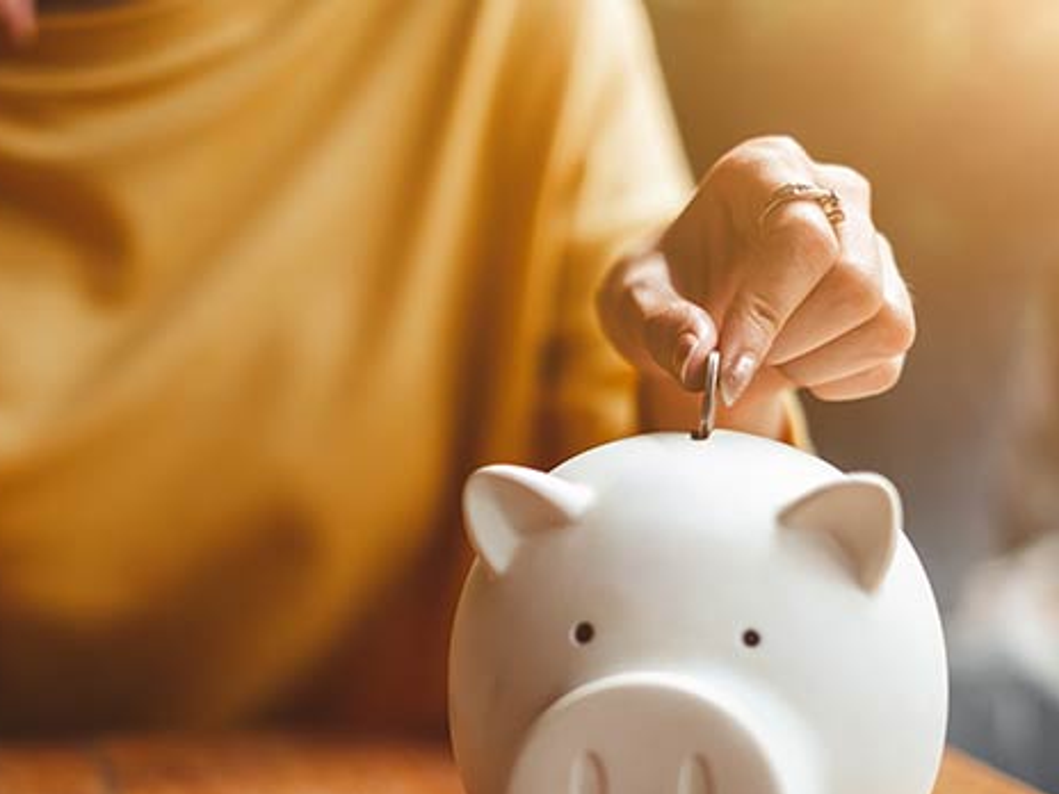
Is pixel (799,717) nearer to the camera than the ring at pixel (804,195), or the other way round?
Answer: Pretty sure it's pixel (799,717).
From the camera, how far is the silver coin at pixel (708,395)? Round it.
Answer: Estimated at 65 centimeters.
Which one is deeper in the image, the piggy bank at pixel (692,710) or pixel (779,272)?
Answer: It's pixel (779,272).
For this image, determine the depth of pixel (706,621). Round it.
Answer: About 59 centimeters from the camera.
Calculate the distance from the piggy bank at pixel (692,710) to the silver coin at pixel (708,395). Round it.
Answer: Roughly 11 centimeters in a straight line.
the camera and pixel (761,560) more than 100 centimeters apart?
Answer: nope
